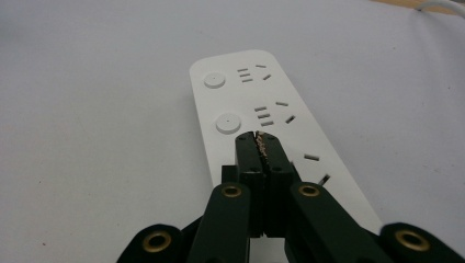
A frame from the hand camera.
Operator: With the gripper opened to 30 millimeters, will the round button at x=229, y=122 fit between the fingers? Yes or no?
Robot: yes
